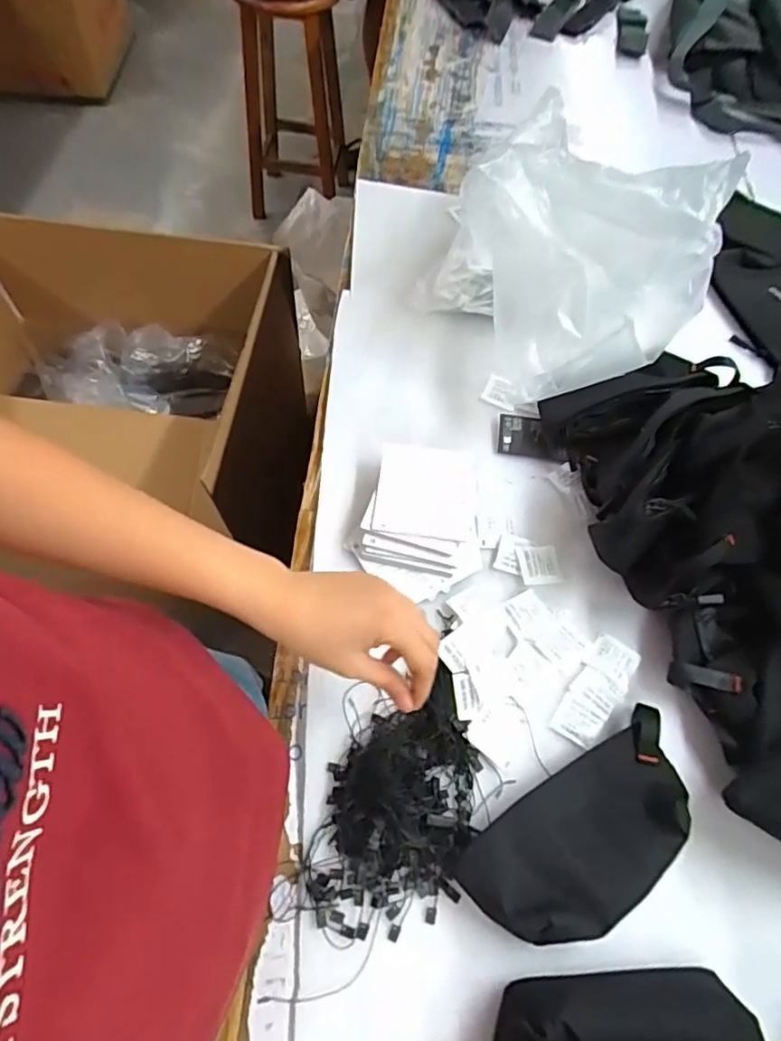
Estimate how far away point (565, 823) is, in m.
0.44
